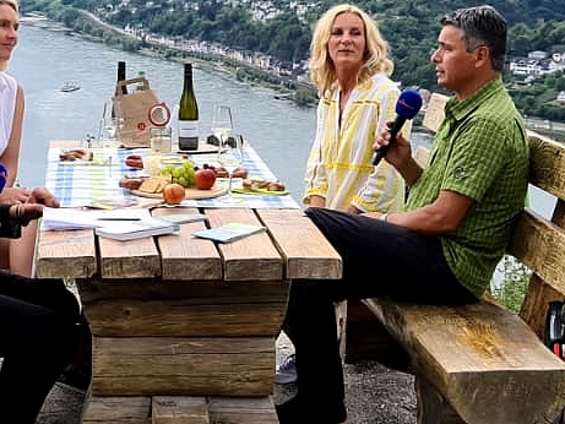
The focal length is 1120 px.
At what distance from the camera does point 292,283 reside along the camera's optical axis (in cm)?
384

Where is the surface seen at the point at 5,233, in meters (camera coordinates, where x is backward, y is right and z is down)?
(-3.60, -0.90, 0.07)

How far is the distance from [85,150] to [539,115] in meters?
24.3

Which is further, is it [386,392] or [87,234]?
[386,392]

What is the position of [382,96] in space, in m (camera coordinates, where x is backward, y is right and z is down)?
(-4.69, 0.42, -0.48)

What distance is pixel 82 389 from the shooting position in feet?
14.2

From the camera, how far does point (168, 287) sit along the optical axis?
10.7 ft

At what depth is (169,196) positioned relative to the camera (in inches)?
149

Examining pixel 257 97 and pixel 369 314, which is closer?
pixel 369 314

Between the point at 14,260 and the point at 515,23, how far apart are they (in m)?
42.0

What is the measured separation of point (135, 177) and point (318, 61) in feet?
3.54

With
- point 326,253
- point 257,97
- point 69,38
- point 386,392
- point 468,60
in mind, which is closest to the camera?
point 326,253

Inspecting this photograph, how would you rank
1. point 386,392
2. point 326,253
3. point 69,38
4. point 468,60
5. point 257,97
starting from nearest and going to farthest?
point 326,253, point 468,60, point 386,392, point 257,97, point 69,38

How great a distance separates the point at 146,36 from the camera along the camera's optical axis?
140 feet

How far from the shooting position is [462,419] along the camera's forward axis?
326 centimetres

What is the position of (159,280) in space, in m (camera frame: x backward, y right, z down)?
(-3.23, -0.35, 0.20)

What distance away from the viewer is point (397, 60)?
28.4 m

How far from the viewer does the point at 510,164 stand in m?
3.71

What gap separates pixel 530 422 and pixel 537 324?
73 centimetres

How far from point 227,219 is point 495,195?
0.89 m

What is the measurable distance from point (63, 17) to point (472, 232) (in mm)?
49242

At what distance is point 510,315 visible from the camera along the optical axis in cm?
371

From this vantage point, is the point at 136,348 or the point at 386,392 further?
the point at 386,392
